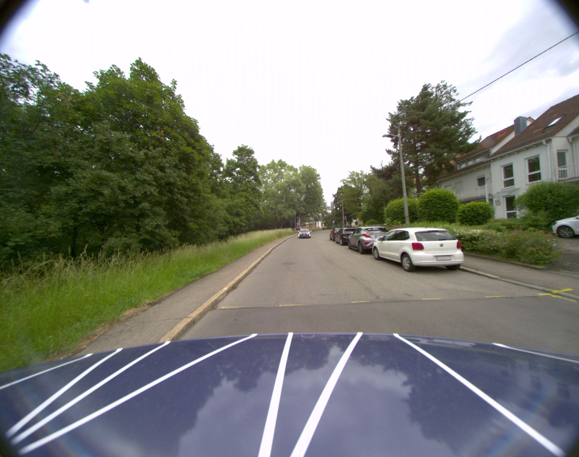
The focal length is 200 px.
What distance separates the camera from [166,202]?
9.33 metres

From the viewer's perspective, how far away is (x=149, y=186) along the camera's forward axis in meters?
8.28

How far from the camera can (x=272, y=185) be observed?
5555cm

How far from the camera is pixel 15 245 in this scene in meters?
5.27

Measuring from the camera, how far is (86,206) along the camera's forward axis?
22.3ft

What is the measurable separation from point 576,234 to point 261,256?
40.0 ft

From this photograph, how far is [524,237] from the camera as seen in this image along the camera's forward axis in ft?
20.6

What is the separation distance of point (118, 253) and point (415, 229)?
10.3 m

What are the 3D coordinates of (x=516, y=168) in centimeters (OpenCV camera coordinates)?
(1892, -497, 1695)

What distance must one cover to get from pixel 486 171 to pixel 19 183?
31209 mm

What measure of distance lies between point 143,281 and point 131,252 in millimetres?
2637

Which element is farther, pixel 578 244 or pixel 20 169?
pixel 20 169

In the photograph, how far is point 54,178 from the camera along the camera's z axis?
721 cm

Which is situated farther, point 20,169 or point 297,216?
point 297,216

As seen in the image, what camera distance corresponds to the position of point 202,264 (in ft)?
30.8

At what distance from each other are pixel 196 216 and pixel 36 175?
6644 millimetres

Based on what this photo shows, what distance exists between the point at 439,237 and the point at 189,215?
1128cm

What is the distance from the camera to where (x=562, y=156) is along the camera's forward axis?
599 inches

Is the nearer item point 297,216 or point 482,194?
point 482,194

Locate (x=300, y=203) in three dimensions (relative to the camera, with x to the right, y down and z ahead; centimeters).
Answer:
(274, -624, 5082)

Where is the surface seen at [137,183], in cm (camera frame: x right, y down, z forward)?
(-594, -175, 809)

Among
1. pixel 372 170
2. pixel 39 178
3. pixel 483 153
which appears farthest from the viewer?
pixel 372 170

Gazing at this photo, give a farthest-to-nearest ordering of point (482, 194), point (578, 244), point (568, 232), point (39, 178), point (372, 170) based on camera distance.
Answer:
point (372, 170), point (482, 194), point (39, 178), point (568, 232), point (578, 244)
